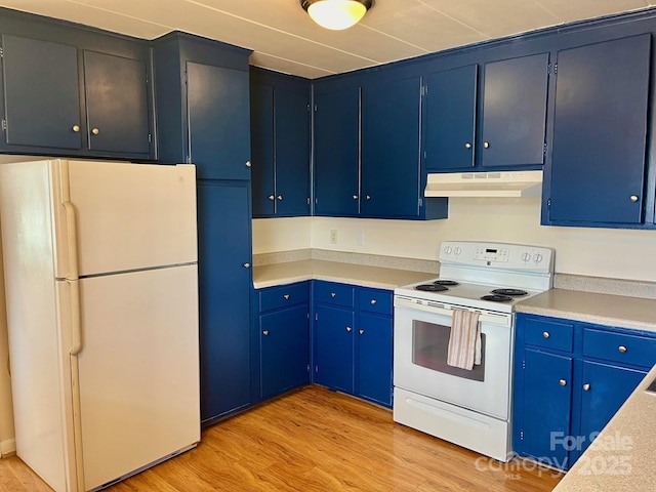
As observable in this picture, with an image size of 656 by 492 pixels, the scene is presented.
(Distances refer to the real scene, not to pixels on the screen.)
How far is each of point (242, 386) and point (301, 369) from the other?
1.85 ft

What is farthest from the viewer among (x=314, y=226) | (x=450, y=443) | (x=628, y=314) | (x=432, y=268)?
(x=314, y=226)

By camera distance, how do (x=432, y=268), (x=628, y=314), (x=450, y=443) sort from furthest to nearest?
(x=432, y=268), (x=450, y=443), (x=628, y=314)

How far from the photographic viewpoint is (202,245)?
2990 mm

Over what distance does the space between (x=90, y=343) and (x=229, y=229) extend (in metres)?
1.08

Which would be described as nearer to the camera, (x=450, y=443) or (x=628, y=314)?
(x=628, y=314)

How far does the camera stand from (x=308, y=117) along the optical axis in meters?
3.97

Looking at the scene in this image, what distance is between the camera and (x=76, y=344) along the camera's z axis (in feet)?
7.58

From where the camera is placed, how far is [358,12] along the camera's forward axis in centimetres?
220

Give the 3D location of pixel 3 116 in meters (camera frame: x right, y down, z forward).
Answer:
(-1.60, -0.64, 2.45)

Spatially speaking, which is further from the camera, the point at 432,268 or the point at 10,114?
the point at 432,268

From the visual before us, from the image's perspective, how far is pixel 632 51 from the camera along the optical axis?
2.48 meters

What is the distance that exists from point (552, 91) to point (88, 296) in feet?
8.73

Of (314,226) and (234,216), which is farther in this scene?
(314,226)

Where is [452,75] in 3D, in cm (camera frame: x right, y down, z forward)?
(79, -108, 314)

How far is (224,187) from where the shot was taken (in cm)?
309

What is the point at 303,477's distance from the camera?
262cm

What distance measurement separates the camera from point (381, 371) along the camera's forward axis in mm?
3332

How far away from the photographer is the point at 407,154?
342 cm

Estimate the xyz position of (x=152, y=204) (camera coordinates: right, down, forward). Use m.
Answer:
(-0.91, -0.21, 2.55)

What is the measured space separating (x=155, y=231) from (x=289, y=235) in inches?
69.0

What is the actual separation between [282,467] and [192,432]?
0.57 meters

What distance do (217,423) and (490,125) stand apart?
254 centimetres
